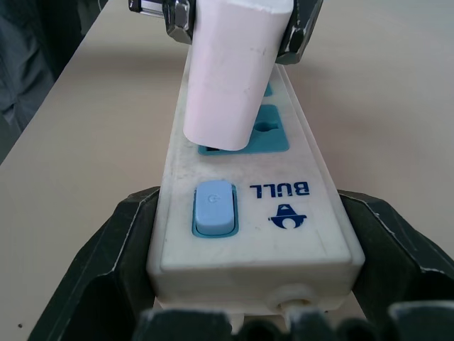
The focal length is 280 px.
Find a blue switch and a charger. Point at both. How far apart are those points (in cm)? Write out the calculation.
Blue switch: at (213, 207), depth ≈ 7.7 cm
Charger: at (228, 78), depth ≈ 7.6 cm
Offset across the image ≈ 3.6 cm
Depth offset = 7.7 - 7.6 = 0.1 cm
Straight-line distance = sqrt(offset across the image^2 + depth offset^2) = sqrt(3.6^2 + 0.1^2) = 3.6 cm
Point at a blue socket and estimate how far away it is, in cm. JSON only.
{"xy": [273, 141], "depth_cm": 10.1}
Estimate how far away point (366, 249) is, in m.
0.073
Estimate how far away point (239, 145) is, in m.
0.092
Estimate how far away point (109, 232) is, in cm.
6.8
